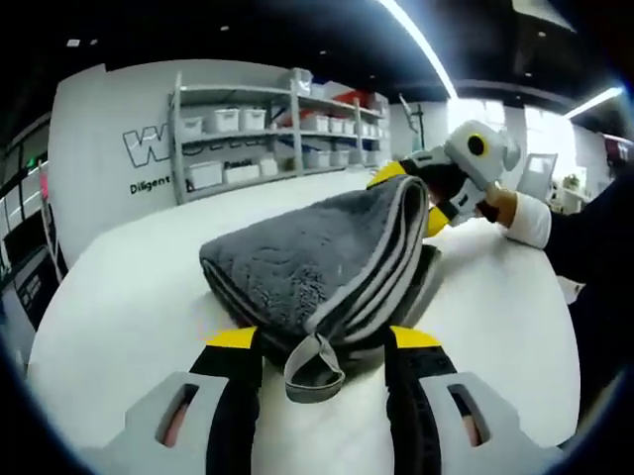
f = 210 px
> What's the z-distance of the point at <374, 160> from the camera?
The camera is 179.4 inches from the point at <374, 160>.
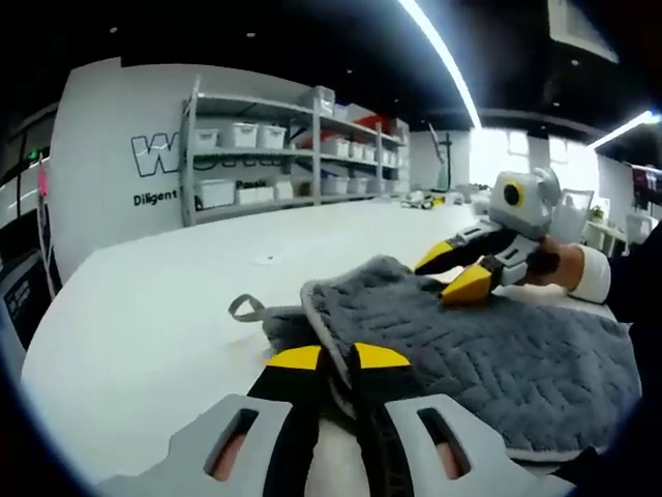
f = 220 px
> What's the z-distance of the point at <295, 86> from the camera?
The camera is 109.0 inches from the point at <295, 86>.
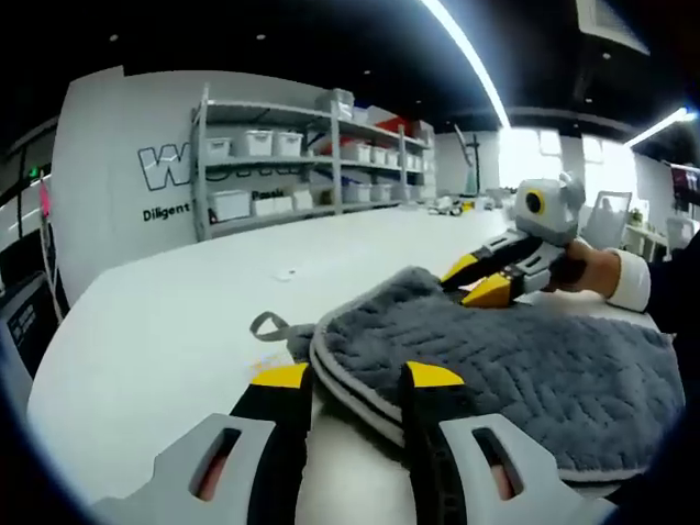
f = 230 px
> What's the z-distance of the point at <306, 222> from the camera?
The camera is 39.8 inches from the point at <306, 222>.
